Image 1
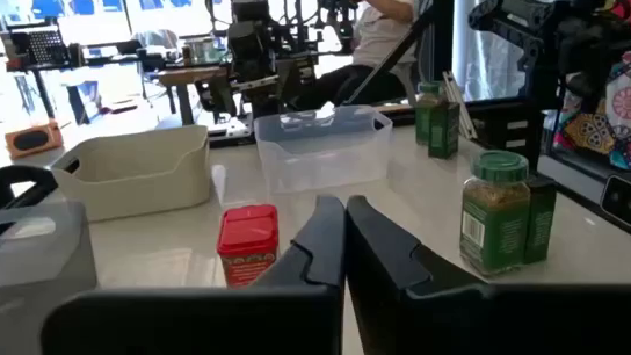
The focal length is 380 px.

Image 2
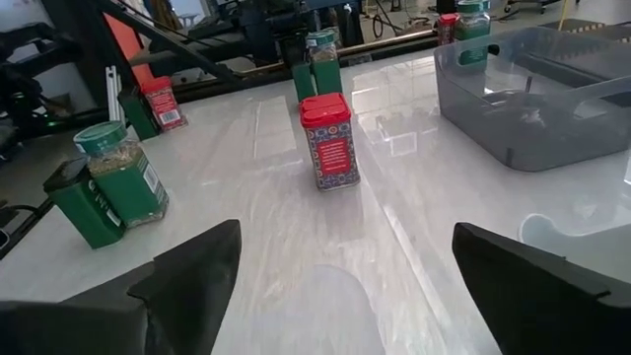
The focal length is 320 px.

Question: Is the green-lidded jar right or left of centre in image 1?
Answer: right

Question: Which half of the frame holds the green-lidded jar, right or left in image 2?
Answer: left

